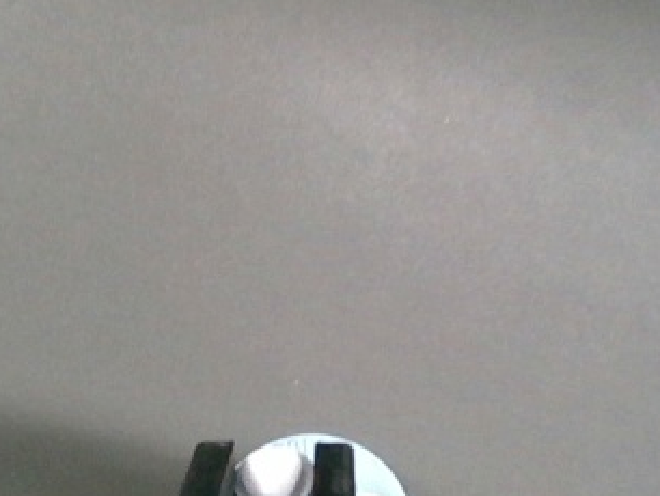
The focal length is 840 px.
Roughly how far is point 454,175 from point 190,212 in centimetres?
10.7

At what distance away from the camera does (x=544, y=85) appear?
0.344 metres

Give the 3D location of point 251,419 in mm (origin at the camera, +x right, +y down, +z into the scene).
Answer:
(-31, 67, 330)

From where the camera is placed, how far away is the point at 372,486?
32.1 centimetres

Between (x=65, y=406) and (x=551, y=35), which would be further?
(x=551, y=35)

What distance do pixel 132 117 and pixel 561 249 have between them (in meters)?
0.181

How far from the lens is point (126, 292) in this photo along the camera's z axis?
1.068 ft

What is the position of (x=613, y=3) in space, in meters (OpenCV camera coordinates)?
(0.119, -0.103, 0.347)

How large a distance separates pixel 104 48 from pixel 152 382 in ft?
0.436

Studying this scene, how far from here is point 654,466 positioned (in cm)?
34.7

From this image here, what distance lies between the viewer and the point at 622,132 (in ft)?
1.138

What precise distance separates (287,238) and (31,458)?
13.0 centimetres

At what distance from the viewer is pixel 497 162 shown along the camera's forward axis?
0.341 metres

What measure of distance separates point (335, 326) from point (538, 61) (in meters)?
0.137

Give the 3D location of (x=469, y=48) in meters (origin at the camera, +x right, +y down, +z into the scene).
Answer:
(0.057, -0.082, 0.340)

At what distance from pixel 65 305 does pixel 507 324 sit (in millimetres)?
176

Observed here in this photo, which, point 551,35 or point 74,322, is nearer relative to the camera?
point 74,322

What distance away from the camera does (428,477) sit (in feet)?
1.107

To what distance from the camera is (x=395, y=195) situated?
0.337 metres

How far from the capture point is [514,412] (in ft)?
1.119
